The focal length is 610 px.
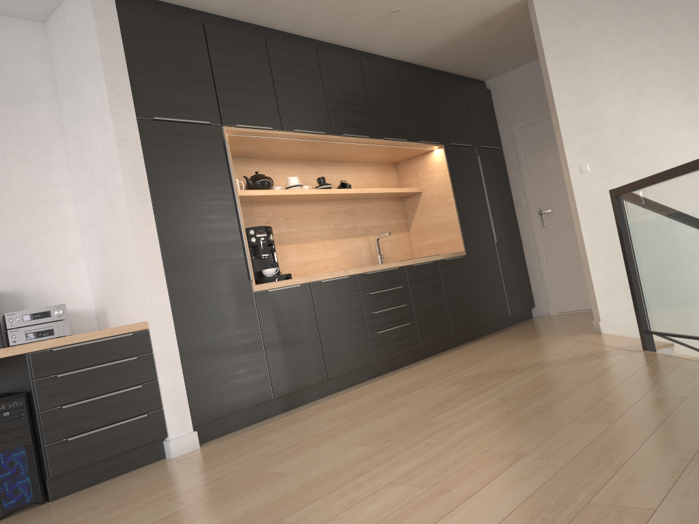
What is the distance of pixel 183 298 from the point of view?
11.4 feet

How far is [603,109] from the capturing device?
15.5 feet

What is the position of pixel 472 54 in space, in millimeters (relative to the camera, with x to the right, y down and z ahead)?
(1187, -2006, 5863)

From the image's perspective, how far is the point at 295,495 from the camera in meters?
2.26

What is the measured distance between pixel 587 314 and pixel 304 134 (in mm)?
3462

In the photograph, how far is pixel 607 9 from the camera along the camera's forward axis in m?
4.77

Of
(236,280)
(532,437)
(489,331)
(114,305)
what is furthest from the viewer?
(489,331)

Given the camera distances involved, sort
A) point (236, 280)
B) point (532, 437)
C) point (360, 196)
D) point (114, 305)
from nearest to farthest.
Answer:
point (532, 437)
point (114, 305)
point (236, 280)
point (360, 196)

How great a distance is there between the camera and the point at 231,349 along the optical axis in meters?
3.66

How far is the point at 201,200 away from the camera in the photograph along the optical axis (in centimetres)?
369

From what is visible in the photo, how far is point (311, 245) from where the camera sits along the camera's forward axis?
5.14 m

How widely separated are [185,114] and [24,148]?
948 millimetres

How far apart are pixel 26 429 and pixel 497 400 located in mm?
2284

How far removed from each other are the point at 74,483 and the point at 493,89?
568 centimetres

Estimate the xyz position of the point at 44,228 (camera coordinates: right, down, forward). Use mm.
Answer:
(-1798, -195, 3563)

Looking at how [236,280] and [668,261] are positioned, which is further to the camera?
[236,280]

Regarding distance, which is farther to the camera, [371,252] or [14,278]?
[371,252]

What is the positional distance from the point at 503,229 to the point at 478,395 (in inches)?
134

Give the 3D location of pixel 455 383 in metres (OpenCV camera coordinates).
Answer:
(0.66, 0.76, 3.79)

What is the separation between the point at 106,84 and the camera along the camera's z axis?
11.0 ft

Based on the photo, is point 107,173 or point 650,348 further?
point 650,348

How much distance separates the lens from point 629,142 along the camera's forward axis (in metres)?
4.72

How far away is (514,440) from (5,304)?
276 centimetres
